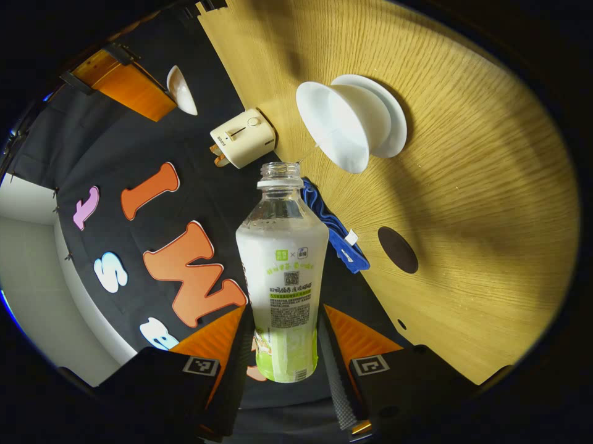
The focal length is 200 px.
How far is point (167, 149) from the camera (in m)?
0.624
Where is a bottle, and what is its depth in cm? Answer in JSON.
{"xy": [281, 233], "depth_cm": 9.8}
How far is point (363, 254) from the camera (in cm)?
44.5
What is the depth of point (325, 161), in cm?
32.1
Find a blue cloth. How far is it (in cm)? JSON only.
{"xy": [349, 253], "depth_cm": 47.6}
